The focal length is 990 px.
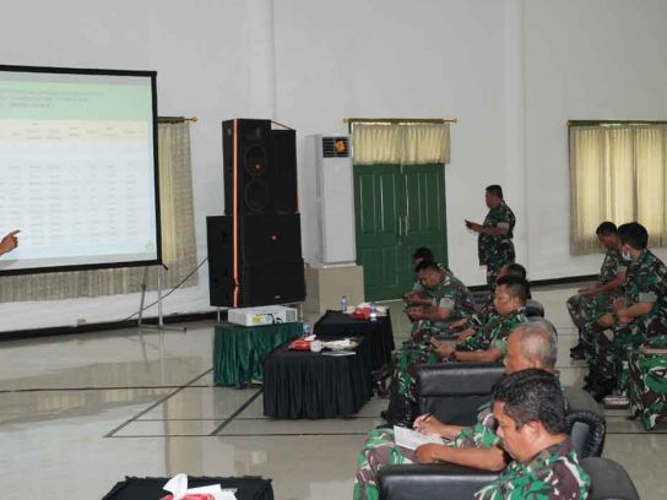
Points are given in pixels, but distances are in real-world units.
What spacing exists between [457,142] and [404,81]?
51.5 inches

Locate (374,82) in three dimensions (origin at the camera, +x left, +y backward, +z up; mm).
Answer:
(-576, -13907, 2348)

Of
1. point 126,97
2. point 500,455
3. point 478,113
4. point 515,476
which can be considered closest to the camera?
point 515,476

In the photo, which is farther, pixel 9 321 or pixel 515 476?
pixel 9 321

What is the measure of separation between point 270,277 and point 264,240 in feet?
1.04

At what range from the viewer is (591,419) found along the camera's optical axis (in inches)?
144

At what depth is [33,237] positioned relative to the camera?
34.2 ft

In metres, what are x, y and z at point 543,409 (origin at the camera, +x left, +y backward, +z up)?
(-0.60, -2.83, -0.46)

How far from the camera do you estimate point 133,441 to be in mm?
6461

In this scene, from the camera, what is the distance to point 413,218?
14.3 m

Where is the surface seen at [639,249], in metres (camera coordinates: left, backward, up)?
(-2.08, -6.75, 0.00)

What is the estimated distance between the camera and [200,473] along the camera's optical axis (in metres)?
5.63

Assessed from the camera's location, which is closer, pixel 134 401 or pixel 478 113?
pixel 134 401

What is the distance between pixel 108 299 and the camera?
12.1m

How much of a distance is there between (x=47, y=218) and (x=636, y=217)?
10.0m

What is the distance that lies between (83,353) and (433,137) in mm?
6354

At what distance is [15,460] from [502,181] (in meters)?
10.4

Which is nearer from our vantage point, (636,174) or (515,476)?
(515,476)

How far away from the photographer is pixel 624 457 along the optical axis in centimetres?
568

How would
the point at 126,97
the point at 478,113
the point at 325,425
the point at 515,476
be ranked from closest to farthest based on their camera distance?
the point at 515,476 < the point at 325,425 < the point at 126,97 < the point at 478,113

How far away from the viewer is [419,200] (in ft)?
47.1

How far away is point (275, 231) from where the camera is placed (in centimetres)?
850

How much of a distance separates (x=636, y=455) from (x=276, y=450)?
6.98ft
